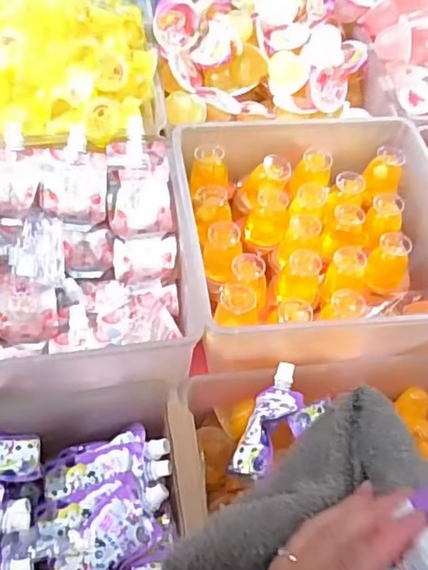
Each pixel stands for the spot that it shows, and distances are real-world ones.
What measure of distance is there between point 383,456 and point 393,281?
1.337 ft

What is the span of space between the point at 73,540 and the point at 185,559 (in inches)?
11.11

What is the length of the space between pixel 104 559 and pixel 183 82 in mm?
565

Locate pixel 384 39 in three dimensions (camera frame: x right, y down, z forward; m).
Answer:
(0.224, -0.322, 0.789)

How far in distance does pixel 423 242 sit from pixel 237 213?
0.748 feet

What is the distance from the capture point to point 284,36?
2.638 feet

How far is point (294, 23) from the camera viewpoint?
2.725 feet

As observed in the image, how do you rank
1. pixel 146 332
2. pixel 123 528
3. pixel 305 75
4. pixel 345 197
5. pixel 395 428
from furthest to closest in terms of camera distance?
pixel 305 75 → pixel 345 197 → pixel 146 332 → pixel 123 528 → pixel 395 428

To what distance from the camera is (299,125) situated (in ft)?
2.39

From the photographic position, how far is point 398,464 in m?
0.28

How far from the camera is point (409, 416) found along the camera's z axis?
2.005 ft

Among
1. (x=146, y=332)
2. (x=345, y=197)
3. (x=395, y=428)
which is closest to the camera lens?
(x=395, y=428)

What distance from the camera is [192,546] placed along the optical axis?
1.000 ft

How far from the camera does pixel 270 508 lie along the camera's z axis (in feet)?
0.97

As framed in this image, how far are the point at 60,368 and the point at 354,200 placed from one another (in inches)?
15.58

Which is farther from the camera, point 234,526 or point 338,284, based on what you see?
point 338,284

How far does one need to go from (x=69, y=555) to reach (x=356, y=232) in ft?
1.52

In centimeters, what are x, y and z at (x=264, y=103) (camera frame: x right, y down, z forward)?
(7.1, -25.6, 84.5)

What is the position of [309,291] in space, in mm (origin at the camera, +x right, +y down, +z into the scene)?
(103, 8, 626)

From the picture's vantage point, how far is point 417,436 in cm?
60.3

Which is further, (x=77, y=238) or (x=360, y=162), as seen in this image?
(x=360, y=162)

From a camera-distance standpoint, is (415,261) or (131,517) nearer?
(131,517)

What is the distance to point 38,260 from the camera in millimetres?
616
